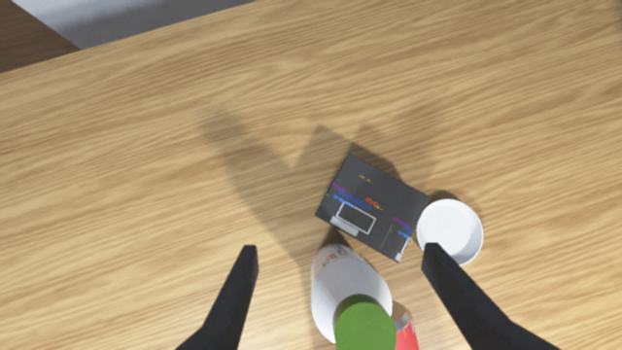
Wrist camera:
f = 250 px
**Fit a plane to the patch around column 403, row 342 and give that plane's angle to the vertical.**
Approx. 62 degrees.

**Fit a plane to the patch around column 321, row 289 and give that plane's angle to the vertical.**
Approx. 24 degrees.

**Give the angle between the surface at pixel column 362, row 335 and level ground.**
Approx. 0 degrees.

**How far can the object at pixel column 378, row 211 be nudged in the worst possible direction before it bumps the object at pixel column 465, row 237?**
Approx. 0.4 inches.

